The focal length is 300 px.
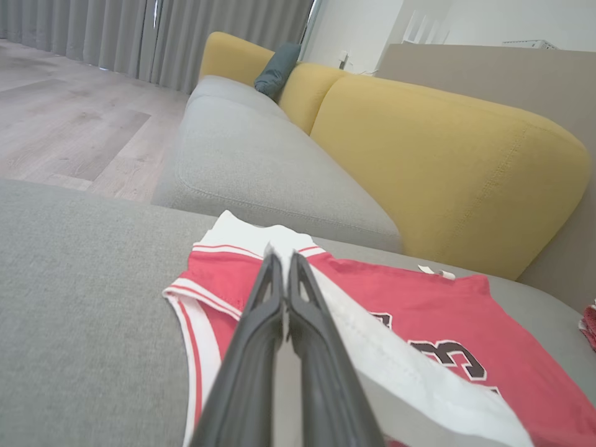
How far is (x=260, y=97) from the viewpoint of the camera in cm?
204.0

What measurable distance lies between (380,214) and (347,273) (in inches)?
17.03

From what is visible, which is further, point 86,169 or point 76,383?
point 86,169

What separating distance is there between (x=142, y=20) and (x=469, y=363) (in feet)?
12.660

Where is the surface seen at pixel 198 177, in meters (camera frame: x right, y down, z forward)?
(-0.191, -0.089, 0.580)

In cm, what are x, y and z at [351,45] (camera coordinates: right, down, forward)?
(37.2, -124.1, 216.3)

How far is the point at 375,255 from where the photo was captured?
1.557 feet

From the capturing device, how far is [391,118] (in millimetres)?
979

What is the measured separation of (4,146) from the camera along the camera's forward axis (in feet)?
3.484

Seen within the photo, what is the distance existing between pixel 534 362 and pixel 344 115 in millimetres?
1148

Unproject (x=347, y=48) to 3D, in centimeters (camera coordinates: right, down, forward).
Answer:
(35.0, -125.3, 221.4)

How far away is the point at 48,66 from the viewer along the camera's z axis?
93.16 inches

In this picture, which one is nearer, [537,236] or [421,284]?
[421,284]

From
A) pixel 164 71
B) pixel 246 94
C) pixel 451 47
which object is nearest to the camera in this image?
pixel 451 47

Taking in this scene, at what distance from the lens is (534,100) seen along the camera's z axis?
0.896 m

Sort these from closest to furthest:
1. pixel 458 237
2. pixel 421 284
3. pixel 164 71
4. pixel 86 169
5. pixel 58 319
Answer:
pixel 58 319, pixel 421 284, pixel 458 237, pixel 86 169, pixel 164 71

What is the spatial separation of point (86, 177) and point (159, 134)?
82.9 cm

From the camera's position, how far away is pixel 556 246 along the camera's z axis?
29.43 inches

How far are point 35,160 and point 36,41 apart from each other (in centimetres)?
287.0

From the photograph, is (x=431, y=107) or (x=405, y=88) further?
(x=405, y=88)

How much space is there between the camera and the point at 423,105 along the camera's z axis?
2.893 ft

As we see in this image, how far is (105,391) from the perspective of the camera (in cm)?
16.3

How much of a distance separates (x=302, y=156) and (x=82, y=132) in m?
1.224
